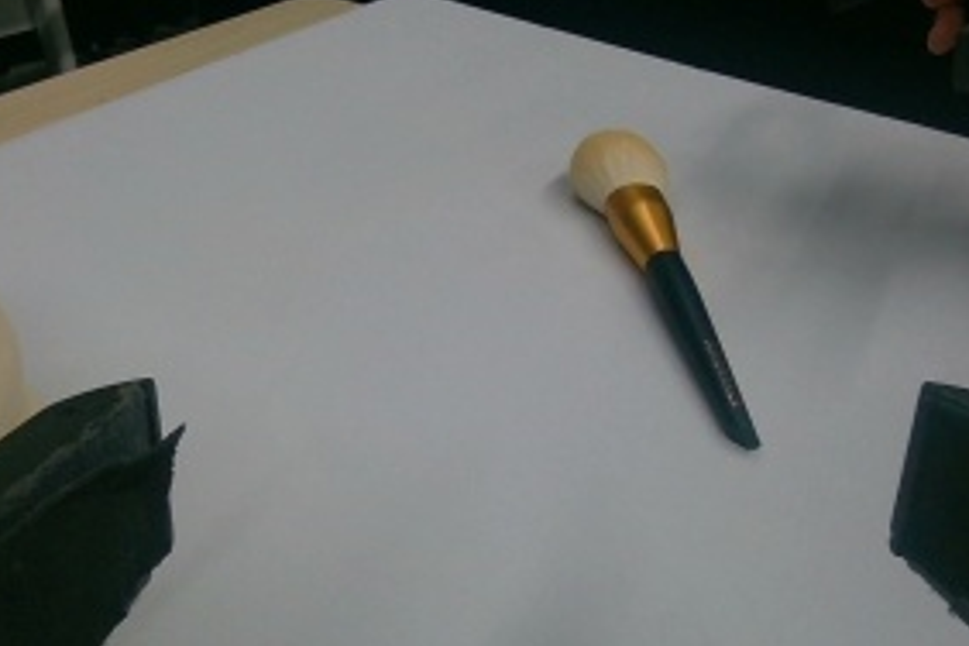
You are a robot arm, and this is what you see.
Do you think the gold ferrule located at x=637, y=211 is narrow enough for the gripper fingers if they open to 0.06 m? Yep
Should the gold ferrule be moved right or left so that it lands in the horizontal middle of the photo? left
